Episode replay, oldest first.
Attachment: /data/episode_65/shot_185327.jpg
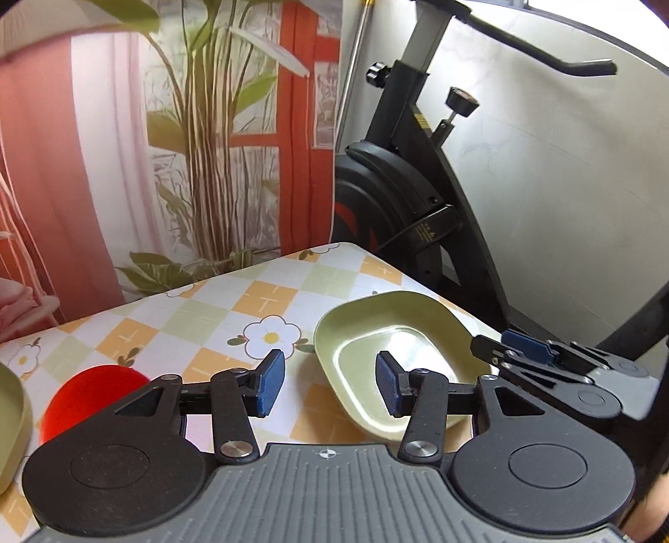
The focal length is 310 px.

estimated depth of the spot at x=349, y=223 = 69.0 cm
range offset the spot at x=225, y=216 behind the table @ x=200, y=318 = 16.3 cm
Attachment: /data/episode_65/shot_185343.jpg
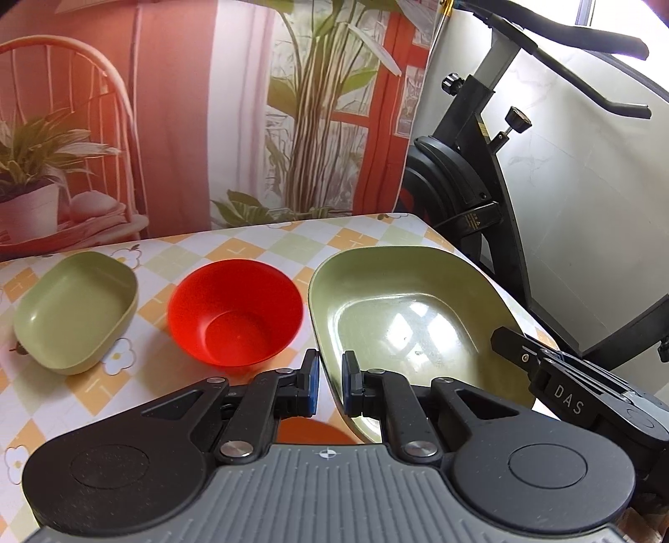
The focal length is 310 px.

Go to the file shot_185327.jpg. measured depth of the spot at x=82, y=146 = 27.3 cm
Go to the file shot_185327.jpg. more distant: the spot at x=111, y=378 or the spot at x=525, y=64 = the spot at x=525, y=64
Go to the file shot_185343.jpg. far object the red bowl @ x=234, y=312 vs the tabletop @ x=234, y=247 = the tabletop
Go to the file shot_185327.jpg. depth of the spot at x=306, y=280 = 37.1 cm
